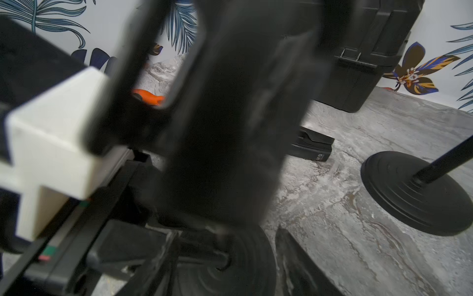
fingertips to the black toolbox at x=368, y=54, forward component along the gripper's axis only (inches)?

10.0 in

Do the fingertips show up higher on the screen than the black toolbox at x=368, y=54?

no

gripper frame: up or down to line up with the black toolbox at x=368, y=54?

up

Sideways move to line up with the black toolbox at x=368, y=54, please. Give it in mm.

235 mm right

